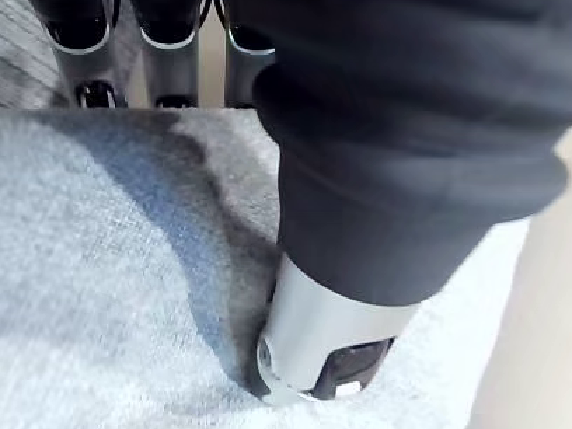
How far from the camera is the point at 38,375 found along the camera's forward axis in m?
0.097

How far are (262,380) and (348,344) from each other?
0.104 ft

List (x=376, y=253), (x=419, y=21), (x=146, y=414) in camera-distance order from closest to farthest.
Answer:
(x=419, y=21)
(x=376, y=253)
(x=146, y=414)

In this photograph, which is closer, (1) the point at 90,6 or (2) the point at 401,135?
(2) the point at 401,135

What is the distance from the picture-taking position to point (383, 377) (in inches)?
4.01

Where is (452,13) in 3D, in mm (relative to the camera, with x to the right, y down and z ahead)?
(22, -27, 56)

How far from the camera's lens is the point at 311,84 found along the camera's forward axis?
7.4cm

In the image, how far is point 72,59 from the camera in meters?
0.115

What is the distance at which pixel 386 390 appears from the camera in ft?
0.335

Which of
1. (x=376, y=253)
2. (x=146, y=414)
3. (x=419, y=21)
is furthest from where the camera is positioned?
(x=146, y=414)

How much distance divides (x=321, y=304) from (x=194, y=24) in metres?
0.090

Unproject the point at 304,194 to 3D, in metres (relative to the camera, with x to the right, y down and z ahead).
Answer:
(0.004, -0.004, 0.081)

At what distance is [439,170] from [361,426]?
6.6 centimetres

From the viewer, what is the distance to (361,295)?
0.269 feet

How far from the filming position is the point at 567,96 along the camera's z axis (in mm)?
64

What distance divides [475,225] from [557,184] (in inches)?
0.61

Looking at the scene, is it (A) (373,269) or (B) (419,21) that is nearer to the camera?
(B) (419,21)

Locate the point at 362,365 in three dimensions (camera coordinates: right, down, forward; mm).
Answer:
(16, 32, 93)

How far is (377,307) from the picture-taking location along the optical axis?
0.271 feet

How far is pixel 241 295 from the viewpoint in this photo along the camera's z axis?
0.107 meters

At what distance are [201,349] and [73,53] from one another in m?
0.087

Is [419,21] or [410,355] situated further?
[410,355]

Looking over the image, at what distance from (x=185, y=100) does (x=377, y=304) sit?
0.093 meters
